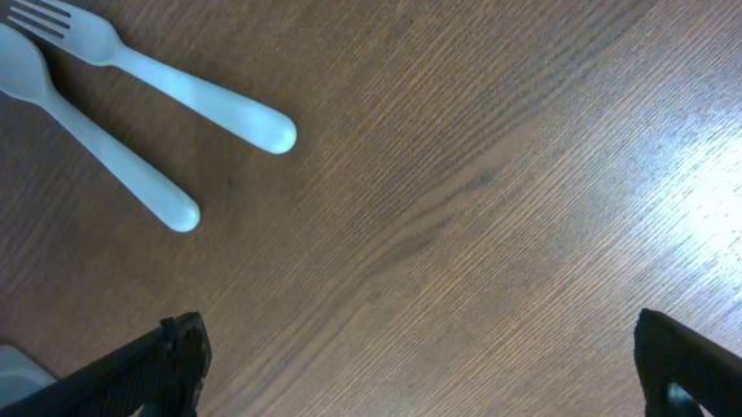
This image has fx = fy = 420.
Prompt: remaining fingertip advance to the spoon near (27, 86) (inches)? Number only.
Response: 6.2

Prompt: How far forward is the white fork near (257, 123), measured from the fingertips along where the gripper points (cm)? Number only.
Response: 14.5

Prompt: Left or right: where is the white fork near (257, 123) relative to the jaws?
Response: left

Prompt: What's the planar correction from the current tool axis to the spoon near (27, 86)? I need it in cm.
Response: left by 21.2 and up by 2.4

